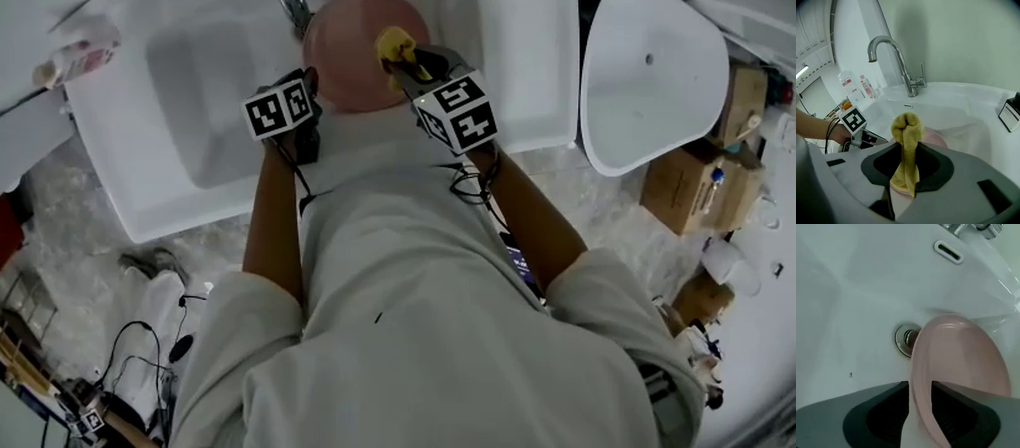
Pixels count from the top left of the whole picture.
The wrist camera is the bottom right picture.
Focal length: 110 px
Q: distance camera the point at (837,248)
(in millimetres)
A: 118
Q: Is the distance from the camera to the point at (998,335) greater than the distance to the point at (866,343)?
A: yes
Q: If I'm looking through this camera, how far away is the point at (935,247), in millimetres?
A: 127
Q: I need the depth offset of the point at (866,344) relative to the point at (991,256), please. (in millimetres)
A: -39
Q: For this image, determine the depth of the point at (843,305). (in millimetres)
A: 151
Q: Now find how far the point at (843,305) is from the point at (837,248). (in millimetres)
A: 84
